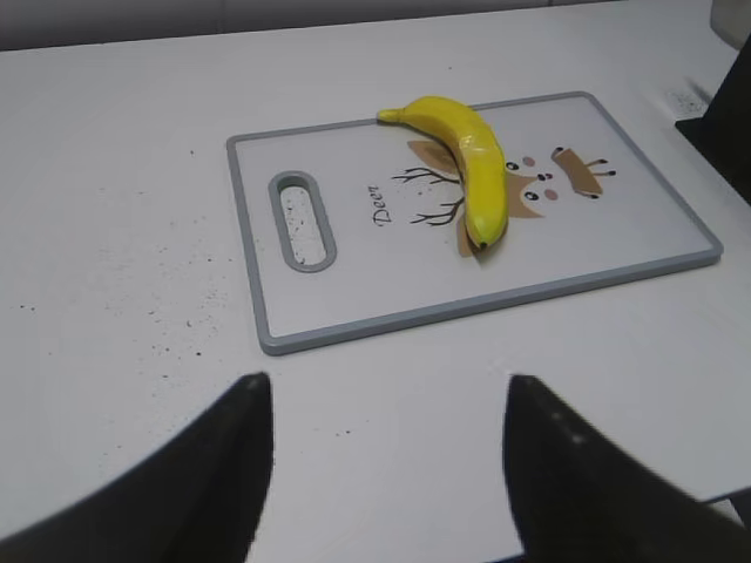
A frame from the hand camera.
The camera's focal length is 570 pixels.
- Locate the board with one point.
- <353, 318>
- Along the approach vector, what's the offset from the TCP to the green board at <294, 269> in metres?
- I can't tell, because I don't see any green board.
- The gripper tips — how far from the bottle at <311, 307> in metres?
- I don't see a bottle.
